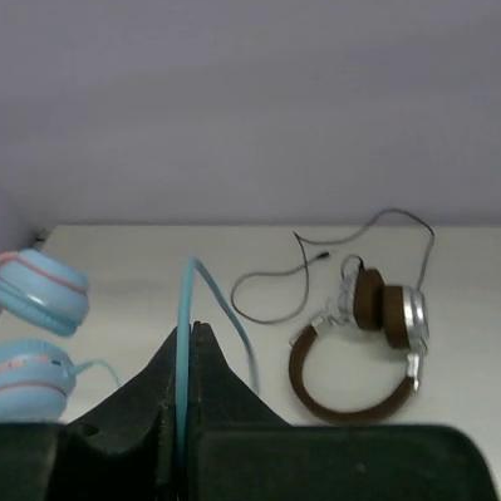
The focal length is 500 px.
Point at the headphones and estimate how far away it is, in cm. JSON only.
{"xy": [372, 304], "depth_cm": 59.7}
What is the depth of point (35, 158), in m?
0.87
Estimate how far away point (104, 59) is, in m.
0.66
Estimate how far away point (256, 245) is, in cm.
80.0
